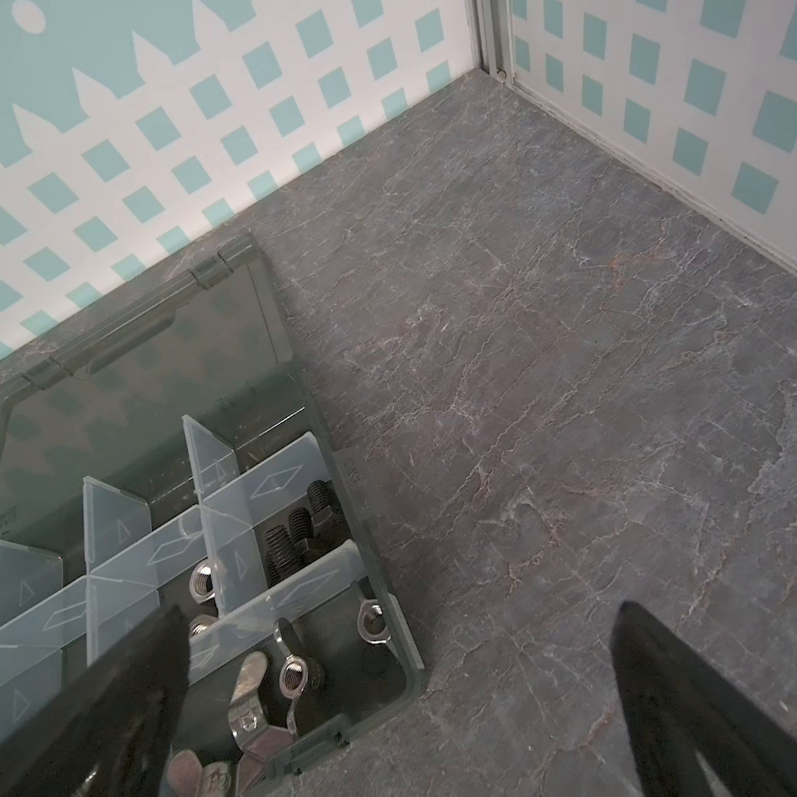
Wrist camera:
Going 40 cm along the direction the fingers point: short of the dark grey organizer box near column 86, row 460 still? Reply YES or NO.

NO.

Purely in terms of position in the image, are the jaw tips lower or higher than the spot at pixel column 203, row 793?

The jaw tips are higher in the image.

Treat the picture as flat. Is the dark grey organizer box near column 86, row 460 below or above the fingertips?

In the picture, the dark grey organizer box near column 86, row 460 is above the fingertips.

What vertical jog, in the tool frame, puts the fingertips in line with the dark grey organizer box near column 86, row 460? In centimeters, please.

Go 13.7 cm down.

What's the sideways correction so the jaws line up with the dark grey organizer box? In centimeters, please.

About 26.1 cm to the left, I think.

